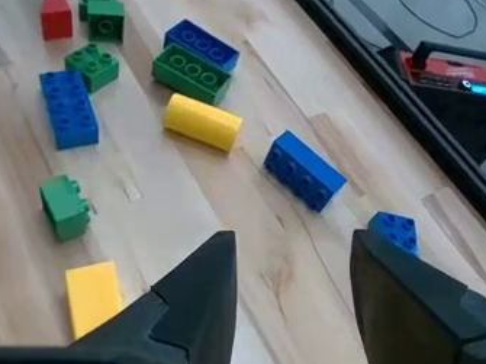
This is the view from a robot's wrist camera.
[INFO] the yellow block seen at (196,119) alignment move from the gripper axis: 51 millimetres left, then 39 millimetres down
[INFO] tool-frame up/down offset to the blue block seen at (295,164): 71 millimetres down
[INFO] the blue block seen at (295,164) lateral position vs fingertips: 28 millimetres right
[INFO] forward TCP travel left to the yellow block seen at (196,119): 277 millimetres
